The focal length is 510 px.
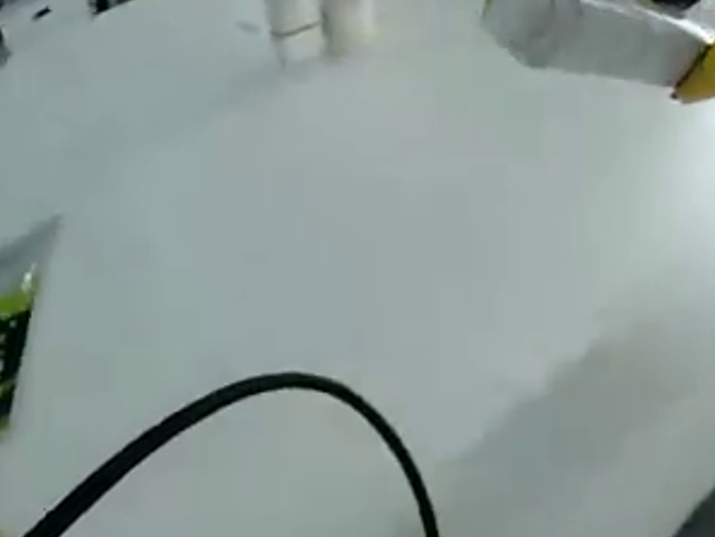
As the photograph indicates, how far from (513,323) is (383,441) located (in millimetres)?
76

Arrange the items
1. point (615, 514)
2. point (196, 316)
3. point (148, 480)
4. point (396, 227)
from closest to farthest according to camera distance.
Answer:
1. point (615, 514)
2. point (148, 480)
3. point (196, 316)
4. point (396, 227)

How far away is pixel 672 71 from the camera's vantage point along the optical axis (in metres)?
0.139

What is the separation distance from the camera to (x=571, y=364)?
0.189m

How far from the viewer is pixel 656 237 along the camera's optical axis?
9.40 inches

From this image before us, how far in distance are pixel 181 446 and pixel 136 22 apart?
2.424 feet

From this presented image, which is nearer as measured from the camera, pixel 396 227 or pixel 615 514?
pixel 615 514

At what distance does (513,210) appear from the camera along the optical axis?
10.16 inches

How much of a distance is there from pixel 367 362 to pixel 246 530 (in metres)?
0.080

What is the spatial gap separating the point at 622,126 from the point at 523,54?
26.0 cm

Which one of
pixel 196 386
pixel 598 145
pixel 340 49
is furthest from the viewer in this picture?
pixel 340 49

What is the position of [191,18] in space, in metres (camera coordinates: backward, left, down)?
(-0.623, 0.241, -0.352)

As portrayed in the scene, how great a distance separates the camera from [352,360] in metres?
0.201

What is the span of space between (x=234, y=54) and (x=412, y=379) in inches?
16.17

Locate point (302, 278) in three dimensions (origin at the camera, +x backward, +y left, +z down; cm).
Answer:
(-23.6, 2.6, 0.4)

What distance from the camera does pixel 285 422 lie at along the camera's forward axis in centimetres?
18.4

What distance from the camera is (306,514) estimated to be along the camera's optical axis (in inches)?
6.22

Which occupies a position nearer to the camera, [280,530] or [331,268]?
[280,530]

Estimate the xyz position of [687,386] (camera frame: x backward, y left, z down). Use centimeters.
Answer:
(-17.5, -13.5, 4.5)

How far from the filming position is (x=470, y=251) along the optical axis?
238 millimetres

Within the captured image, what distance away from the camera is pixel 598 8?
4.20 inches

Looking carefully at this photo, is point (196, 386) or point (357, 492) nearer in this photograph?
point (357, 492)

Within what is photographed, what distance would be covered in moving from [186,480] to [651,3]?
229mm
